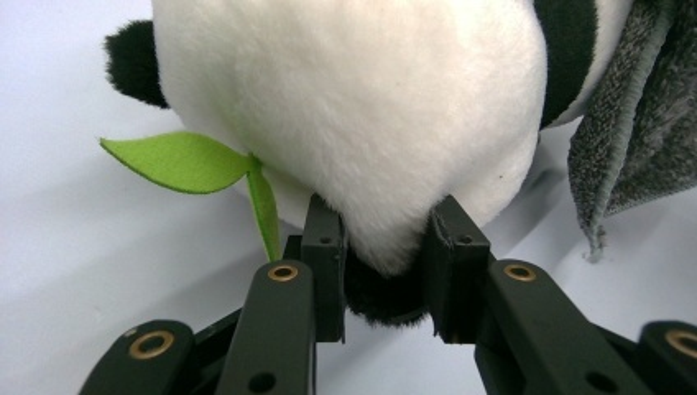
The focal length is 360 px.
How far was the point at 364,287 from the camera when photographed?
0.09m

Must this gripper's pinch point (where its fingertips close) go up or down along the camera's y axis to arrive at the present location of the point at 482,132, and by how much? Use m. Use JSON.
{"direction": "up", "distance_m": 0.024}

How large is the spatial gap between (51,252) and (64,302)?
0.065 feet

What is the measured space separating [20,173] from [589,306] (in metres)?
0.28

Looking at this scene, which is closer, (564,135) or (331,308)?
(331,308)

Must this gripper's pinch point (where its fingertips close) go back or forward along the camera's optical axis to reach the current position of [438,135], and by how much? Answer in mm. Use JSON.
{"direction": "back", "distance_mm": 28}

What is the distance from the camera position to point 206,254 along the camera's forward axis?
146 millimetres

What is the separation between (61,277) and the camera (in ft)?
0.41

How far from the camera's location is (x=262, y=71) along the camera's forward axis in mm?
84

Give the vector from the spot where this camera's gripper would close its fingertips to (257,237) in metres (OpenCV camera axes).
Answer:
(-0.050, 0.010, 0.043)

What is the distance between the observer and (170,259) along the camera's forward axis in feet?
0.46

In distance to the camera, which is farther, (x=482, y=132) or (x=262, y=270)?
(x=482, y=132)

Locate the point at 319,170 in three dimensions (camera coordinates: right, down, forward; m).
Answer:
(-0.007, -0.007, 0.090)

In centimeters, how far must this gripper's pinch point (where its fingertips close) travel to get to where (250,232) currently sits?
6.9

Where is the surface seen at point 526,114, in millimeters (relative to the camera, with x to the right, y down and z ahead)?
(51, -24, 102)

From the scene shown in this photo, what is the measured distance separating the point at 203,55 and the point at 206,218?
0.273 feet

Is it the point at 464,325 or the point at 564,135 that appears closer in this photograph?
the point at 464,325

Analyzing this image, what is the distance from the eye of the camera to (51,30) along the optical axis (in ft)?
0.57

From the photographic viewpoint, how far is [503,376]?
66mm

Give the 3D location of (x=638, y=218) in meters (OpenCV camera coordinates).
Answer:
(0.206, 0.014, 0.251)

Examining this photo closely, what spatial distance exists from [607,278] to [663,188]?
0.213ft

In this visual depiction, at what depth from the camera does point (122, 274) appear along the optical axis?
0.13 metres

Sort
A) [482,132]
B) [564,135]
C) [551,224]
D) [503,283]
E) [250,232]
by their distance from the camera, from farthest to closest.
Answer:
1. [564,135]
2. [551,224]
3. [250,232]
4. [482,132]
5. [503,283]

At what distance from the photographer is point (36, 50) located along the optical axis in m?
0.17

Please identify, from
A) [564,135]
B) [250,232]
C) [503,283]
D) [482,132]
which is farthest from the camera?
[564,135]

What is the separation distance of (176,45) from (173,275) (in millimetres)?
88

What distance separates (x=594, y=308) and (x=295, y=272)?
0.20 metres
